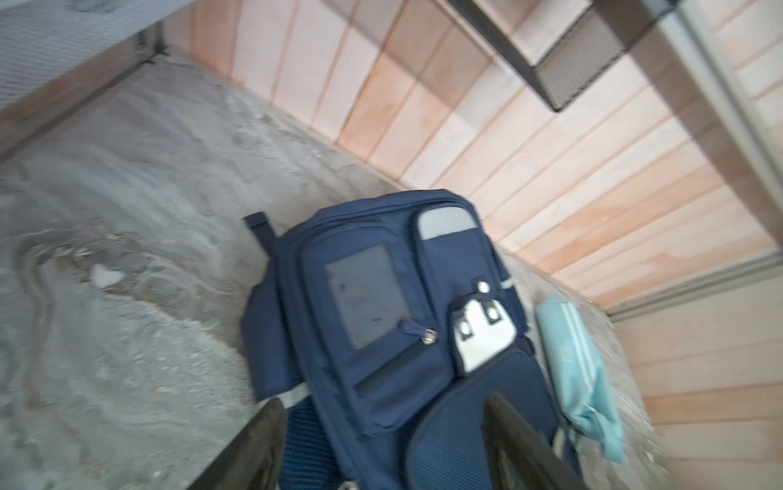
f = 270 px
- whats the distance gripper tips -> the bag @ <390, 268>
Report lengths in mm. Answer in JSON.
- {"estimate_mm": 199}
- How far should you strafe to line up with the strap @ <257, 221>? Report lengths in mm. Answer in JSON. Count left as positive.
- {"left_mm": 149}
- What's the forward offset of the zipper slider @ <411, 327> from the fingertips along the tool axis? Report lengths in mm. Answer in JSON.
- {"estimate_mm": 150}
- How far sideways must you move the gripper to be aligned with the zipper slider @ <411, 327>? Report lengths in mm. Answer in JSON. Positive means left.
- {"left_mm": -30}
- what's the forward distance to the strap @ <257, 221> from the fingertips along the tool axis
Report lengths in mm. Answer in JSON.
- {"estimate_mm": 251}
